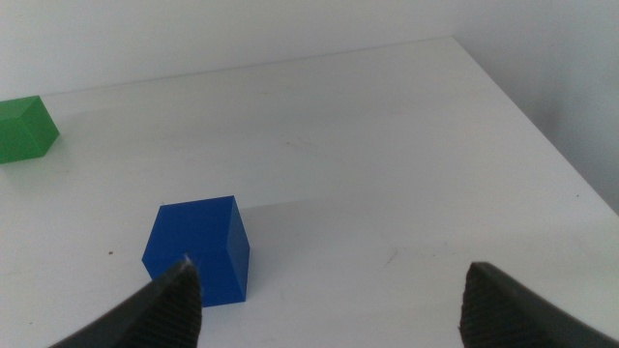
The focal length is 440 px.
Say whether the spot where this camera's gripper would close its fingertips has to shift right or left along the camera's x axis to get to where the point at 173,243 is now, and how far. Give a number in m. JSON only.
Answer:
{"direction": "left", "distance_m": 0.084}

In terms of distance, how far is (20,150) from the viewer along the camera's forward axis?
1.573 ft

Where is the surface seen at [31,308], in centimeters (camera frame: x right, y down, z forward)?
(-18.7, 9.1, 30.1)

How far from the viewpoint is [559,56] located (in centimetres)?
59.7

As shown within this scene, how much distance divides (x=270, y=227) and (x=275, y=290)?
0.204 ft

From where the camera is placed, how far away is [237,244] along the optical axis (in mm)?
278

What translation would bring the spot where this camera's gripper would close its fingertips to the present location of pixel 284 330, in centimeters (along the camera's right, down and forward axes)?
(-1.8, 5.9, 13.9)

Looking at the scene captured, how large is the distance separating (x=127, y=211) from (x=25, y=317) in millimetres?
112

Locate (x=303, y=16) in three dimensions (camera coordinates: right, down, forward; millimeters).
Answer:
(0, -214, 589)

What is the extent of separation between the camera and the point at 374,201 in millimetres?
341

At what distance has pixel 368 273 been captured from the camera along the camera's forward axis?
0.283 m

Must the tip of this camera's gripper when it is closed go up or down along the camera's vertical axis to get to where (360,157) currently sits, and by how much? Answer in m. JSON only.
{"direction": "up", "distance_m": 0.049}

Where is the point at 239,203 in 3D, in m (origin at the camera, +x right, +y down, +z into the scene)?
(-0.053, 0.023, 0.364)

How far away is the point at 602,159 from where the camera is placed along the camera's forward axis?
0.530 meters

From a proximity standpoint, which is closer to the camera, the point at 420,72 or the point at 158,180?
the point at 158,180

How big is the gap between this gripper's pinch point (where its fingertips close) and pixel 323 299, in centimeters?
15.9

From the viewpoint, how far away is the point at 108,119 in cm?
54.3

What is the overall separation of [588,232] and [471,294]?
22.4 centimetres

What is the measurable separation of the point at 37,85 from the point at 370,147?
515 mm

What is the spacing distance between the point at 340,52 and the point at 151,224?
379 millimetres

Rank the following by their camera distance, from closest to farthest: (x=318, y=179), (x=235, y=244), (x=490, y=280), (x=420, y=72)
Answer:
(x=490, y=280) < (x=235, y=244) < (x=318, y=179) < (x=420, y=72)

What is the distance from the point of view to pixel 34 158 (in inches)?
19.13

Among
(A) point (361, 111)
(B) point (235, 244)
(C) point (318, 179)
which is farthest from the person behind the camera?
(A) point (361, 111)

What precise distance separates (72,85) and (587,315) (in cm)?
66.5

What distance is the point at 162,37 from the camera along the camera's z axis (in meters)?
0.600

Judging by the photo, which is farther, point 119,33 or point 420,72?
point 119,33

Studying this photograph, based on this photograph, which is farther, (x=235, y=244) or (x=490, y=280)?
(x=235, y=244)
